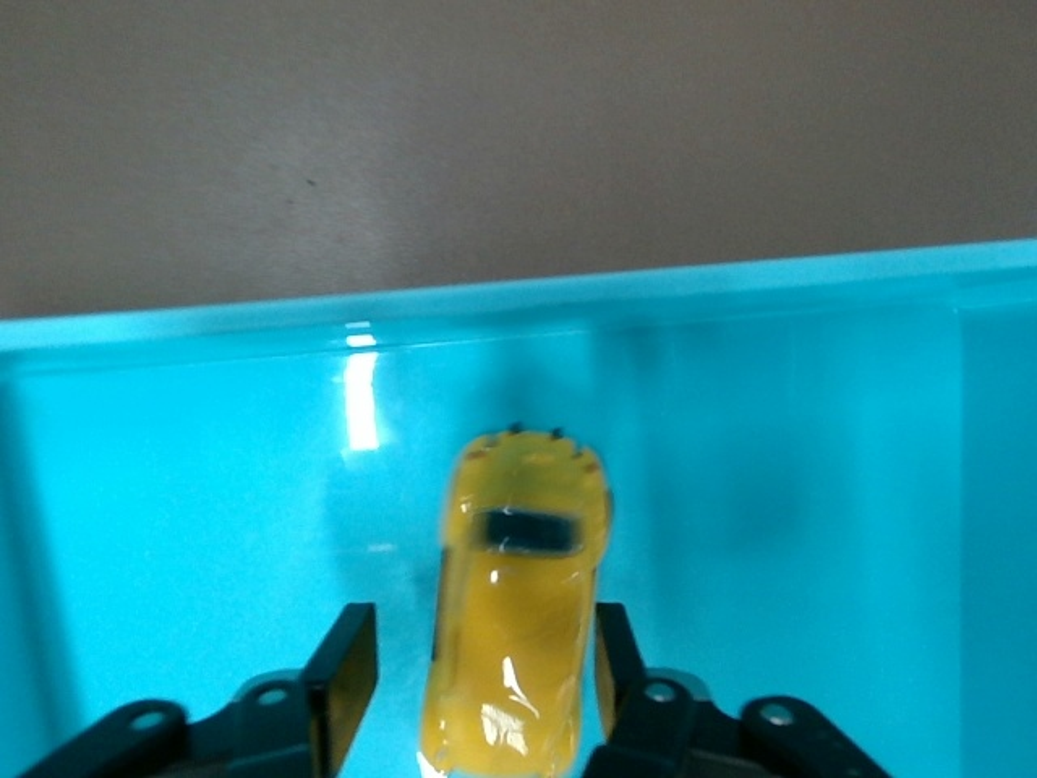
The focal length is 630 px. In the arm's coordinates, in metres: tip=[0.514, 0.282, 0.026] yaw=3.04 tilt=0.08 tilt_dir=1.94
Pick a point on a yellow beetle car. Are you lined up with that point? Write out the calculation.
Yellow beetle car: at (514, 623)
Where the gripper would land: (483, 633)
Error right in the picture ≈ 0.008 m
Error up in the picture ≈ 0.008 m
Picture right, in the arm's axes = (cos(yaw), sin(yaw)) = (cos(3.04), sin(3.04)) = (-0.995, 0.101)
Picture up, in the arm's axes = (-sin(yaw), cos(yaw)) = (-0.101, -0.995)
Move = error right × picture right + error up × picture up = 0.008 × (-0.995, 0.101) + 0.008 × (-0.101, -0.995) = (-0.009, -0.007) m
Goal = tip + move = (0.514, 0.282) + (-0.009, -0.007) = (0.505, 0.275) m
Length of the move = √((-0.009)² + (-0.007)²) = 0.011 m
Lined up (within 0.02 m)? 0.011 < 0.02, so yes
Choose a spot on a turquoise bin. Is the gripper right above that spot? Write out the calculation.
Turquoise bin: at (193, 488)
Where the gripper would land: (483, 633)
Error right in the picture ≈ -0.088 m
Error up in the picture ≈ 0.032 m
Picture right, in the arm's axes = (cos(yaw), sin(yaw)) = (cos(3.04), sin(3.04)) = (-0.995, 0.101)
Picture up, in the arm's axes = (-sin(yaw), cos(yaw)) = (-0.101, -0.995)
Move = error right × picture right + error up × picture up = -0.088 × (-0.995, 0.101) + 0.032 × (-0.101, -0.995) = (0.084, -0.041) m
Goal = tip + move = (0.514, 0.282) + (0.084, -0.041) = (0.598, 0.241) m
Length of the move = √(0.084² + (-0.041)²) = 0.093 m
Lined up (within 0.02 m)? 0.093 ≥ 0.02, so no
